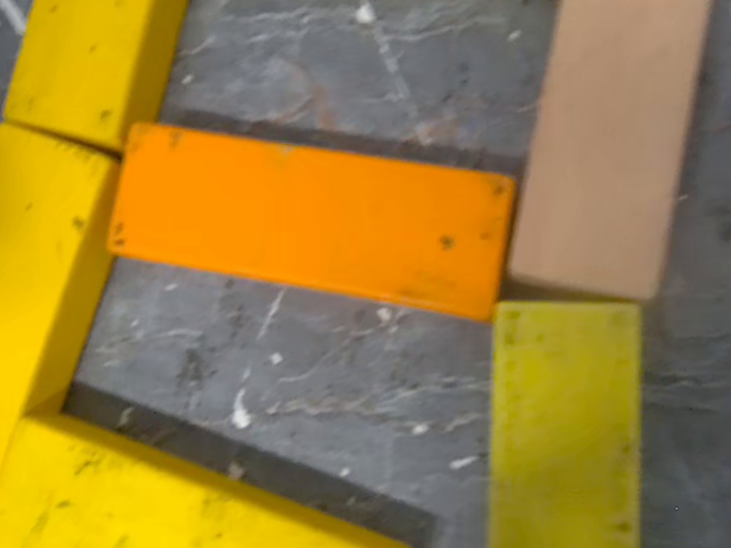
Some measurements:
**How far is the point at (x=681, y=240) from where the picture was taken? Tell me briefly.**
The depth is 14.0 centimeters.

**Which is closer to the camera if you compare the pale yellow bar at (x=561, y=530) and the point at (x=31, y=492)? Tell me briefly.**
The pale yellow bar at (x=561, y=530) is nearer.

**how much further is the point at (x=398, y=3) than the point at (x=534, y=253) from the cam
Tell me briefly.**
Around 3.2 centimeters deeper.

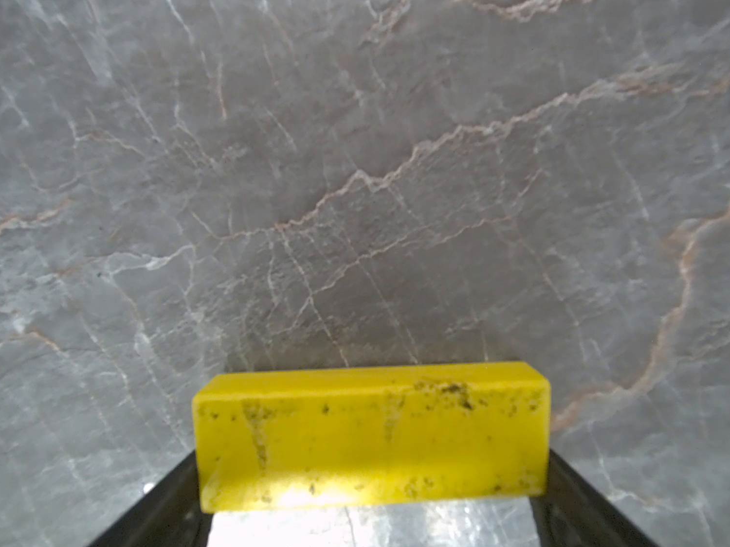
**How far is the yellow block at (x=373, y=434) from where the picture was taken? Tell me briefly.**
The depth is 7.3 centimeters.

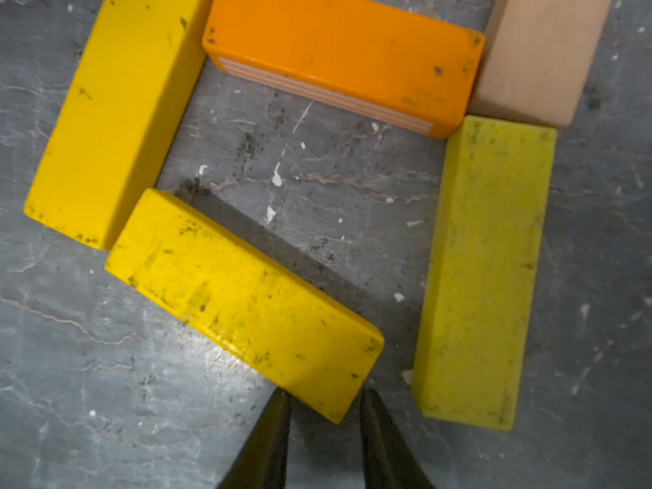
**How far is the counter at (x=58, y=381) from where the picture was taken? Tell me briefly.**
The depth is 10.5 centimeters.

